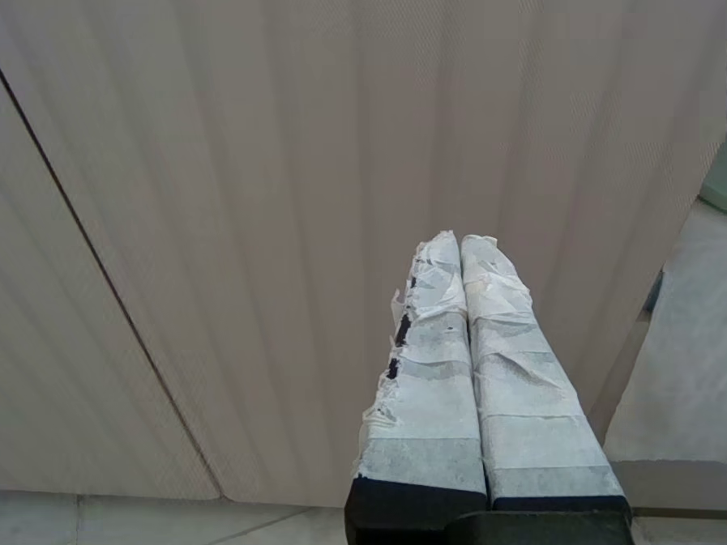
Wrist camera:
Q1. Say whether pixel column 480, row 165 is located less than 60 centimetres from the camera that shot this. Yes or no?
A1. Yes

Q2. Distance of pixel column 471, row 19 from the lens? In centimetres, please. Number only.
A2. 25.7

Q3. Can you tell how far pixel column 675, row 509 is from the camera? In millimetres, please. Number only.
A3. 657

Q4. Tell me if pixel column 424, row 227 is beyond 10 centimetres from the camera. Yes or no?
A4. Yes

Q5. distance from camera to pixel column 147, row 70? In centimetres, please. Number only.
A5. 29.5

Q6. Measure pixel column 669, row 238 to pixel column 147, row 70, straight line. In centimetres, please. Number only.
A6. 33.3

